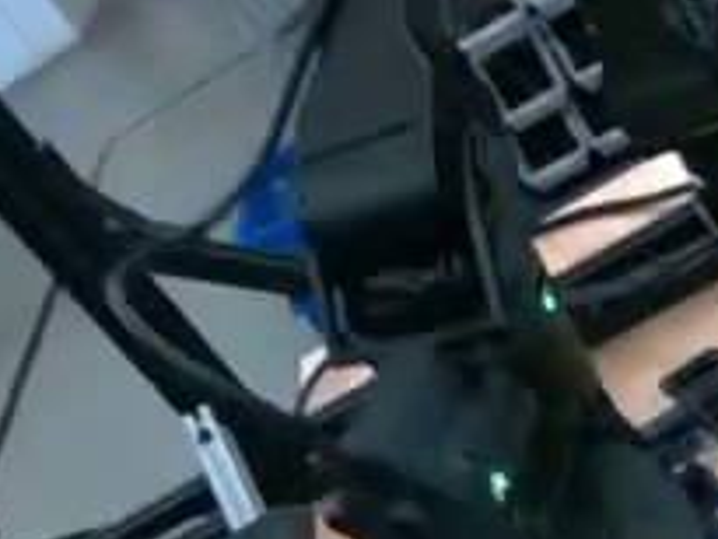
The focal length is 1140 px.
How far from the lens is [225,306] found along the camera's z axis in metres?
3.209

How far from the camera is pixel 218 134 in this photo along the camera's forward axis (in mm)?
4439

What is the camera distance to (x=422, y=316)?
39.2 cm

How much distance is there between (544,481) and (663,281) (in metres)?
0.319

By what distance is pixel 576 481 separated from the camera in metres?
0.437

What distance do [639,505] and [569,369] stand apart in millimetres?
58

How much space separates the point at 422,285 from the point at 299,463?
15.55 inches

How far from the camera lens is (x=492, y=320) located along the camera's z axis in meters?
0.382

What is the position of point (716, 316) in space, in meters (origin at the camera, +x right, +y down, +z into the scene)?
(0.219, 0.029, 0.679)

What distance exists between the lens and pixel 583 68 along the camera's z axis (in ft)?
7.599

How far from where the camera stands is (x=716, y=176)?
691 millimetres

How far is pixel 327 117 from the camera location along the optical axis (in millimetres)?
410

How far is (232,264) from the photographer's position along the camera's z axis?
68.6 cm

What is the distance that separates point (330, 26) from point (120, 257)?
0.294 meters

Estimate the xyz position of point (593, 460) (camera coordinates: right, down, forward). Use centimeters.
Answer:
(9.3, 7.6, 43.8)

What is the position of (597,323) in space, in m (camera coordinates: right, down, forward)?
(0.154, 0.036, 0.719)

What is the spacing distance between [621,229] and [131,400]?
2.440 meters
